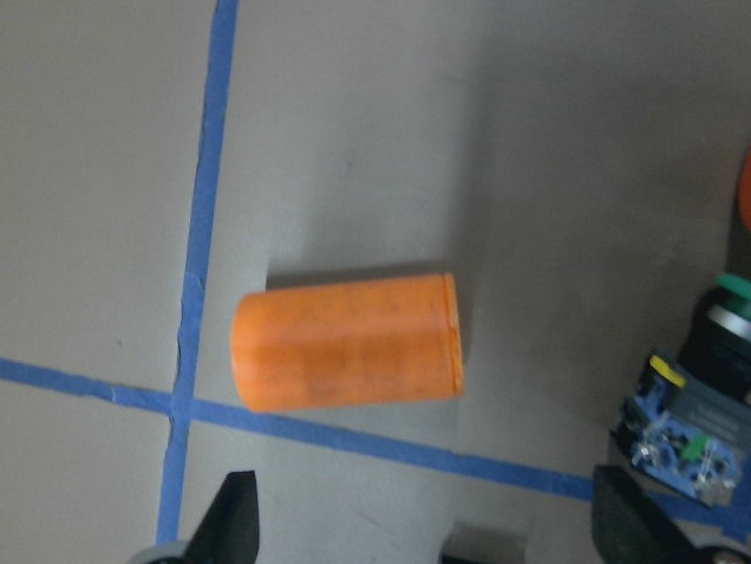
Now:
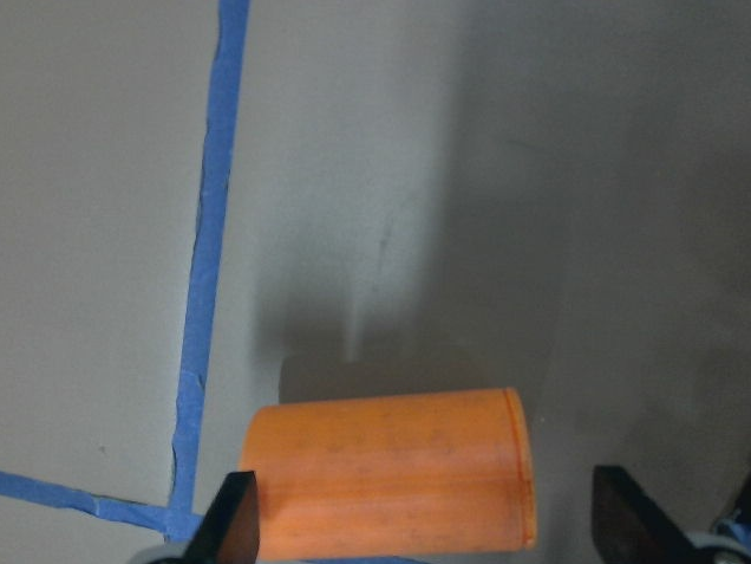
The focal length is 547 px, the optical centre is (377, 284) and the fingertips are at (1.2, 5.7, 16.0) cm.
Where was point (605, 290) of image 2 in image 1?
[525, 200]
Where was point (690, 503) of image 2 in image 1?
[602, 381]
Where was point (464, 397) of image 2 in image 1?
[410, 278]
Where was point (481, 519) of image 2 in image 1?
[418, 360]
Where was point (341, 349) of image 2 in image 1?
[315, 253]
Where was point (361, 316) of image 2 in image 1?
[332, 225]
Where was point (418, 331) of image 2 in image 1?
[377, 236]
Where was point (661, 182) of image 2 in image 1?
[569, 109]
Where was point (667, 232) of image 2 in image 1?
[575, 151]
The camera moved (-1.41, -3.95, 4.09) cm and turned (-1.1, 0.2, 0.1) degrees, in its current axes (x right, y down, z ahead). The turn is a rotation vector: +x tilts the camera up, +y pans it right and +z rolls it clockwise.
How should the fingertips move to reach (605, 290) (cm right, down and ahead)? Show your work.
Match in image 1: (525, 200)
Lens distortion: small
Corrected for the turn = (525, 200) rotated by (1.1, -0.2, -0.1) degrees = (523, 189)
Disparity in y = 189 - 290 = -101 px
Pixels from centre = 189 - 284 = -95 px
Depth = (focal length · move down - pixels from centre · move ahead) / disparity = (547 · (-3.95) - (-95) · 4.09) / (-101) = (-2160.65 - (-388.55)) / (-101) = -1772.1 / (-101) = 17.5 cm
Right of the camera = (x - centre x) · depth / focal length = (605 - 377) · 17.5 / 547 = 7.3 cm
Down from the camera = (y - centre y) · depth / focal length = (290 - 284) · 17.5 / 547 = 0.2 cm
From the fingertips = (right, down, depth) - fingertips = (7.3, 0.2, 17.5) - (1.2, 5.7, 16.0) = (6.1, -5.5, 1.5) cm
Between the fingers? no
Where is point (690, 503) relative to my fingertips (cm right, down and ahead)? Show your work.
Match in image 1: (602, 381)
Lens distortion: small
Corrected for the turn = (602, 381) rotated by (1.1, -0.2, -0.1) degrees = (599, 370)
Disparity in y = 370 - 503 = -133 px
Pixels from centre = 370 - 284 = 86 px
Depth = (focal length · move down - pixels from centre · move ahead) / disparity = (547 · (-3.95) - 86 · 4.09) / (-133) = (-2160.65 - 351.74) / (-133) = -2512.39 / (-133) = 18.9 cm
Right of the camera = (x - centre x) · depth / focal length = (690 - 377) · 18.9 / 547 = 10.8 cm
Down from the camera = (y - centre y) · depth / focal length = (503 - 284) · 18.9 / 547 = 7.6 cm
From the fingertips = (right, down, depth) - fingertips = (10.8, 7.6, 18.9) - (1.2, 5.7, 16.0) = (9.6, 1.9, 2.9) cm
Between the fingers? no
